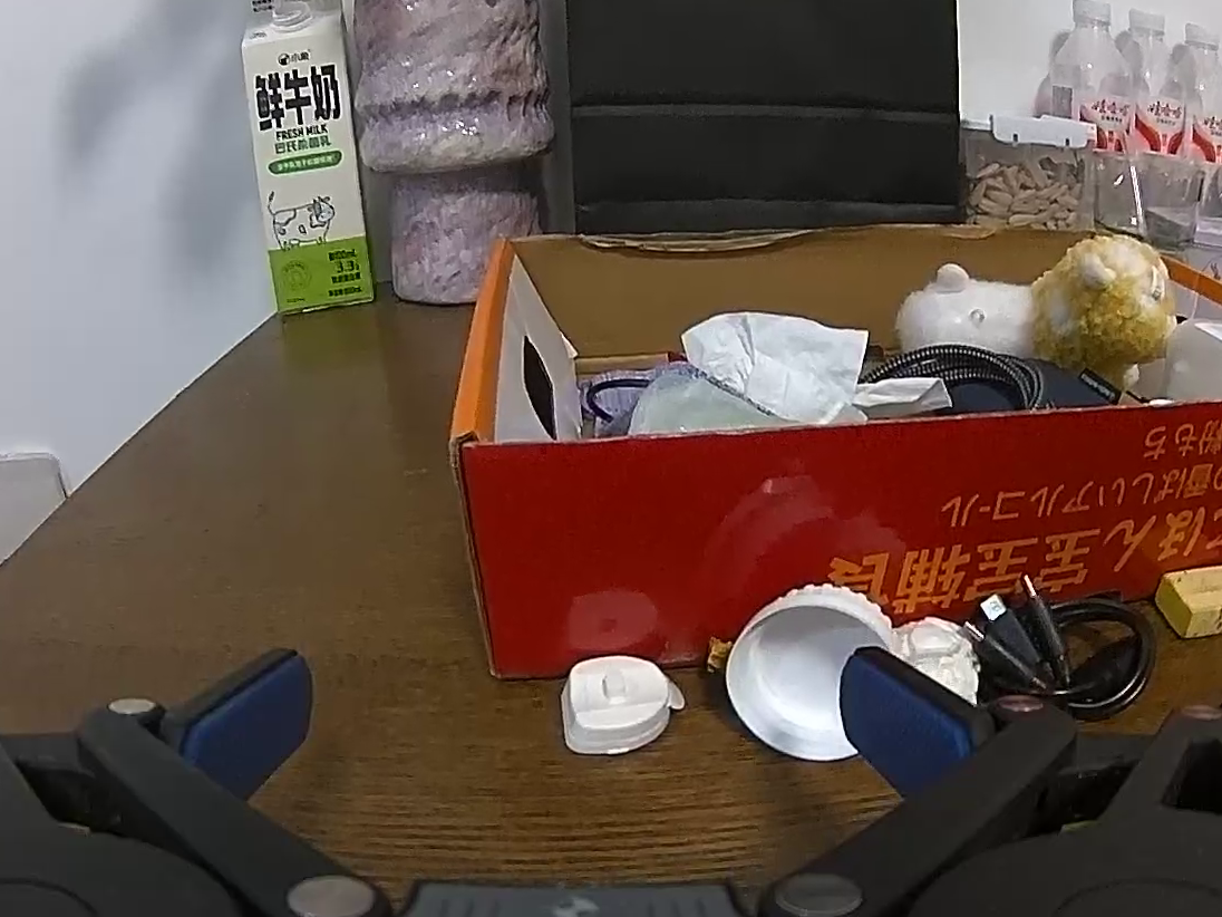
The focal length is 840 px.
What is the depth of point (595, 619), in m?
0.210
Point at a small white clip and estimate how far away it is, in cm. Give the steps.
Pixel: (613, 705)
Endpoints: (561, 706), (681, 706)
Size in the image = 681 - 561 = 120 px
Physical size ≈ 3.1 cm
Distance = focal length × physical size / size in the image = 840 × 3.1 / 120 = 21.7 cm
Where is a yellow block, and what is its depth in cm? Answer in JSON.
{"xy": [1208, 600], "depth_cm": 20.0}
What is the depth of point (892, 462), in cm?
19.0
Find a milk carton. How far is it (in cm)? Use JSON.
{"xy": [307, 148], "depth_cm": 53.7}
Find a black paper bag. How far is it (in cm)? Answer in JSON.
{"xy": [758, 26], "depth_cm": 47.5}
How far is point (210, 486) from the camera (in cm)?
34.2
